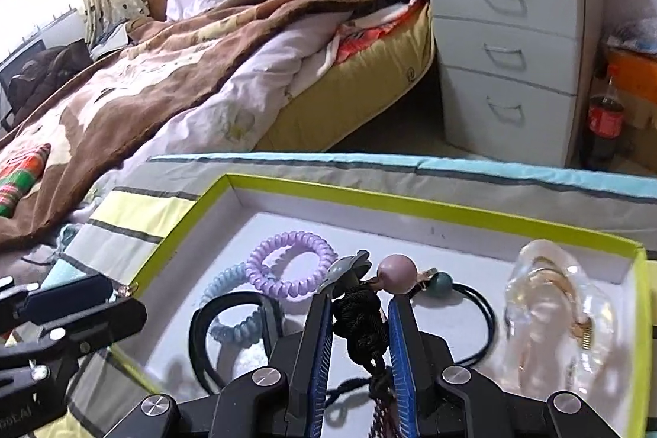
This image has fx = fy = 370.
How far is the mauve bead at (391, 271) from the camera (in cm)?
13.5
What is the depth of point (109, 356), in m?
0.198
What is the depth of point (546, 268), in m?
0.146
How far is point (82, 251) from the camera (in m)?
0.289
